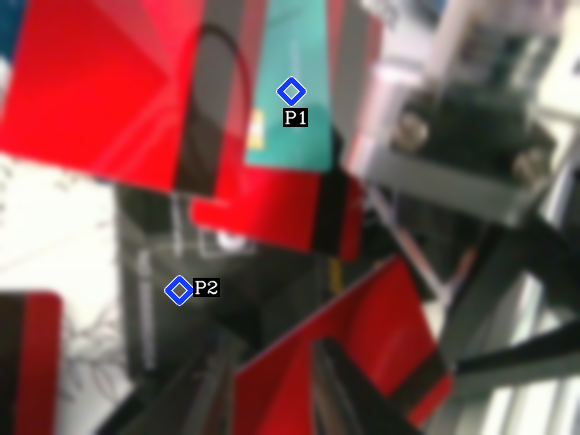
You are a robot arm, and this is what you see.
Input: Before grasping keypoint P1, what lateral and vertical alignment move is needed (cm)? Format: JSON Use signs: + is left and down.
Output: {"left_cm": -1, "down_cm": -6}
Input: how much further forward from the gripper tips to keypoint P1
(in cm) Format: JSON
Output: {"answer_cm": 5}
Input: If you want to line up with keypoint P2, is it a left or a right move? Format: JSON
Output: {"answer": "left"}
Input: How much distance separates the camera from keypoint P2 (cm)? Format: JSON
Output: {"answer_cm": 9}
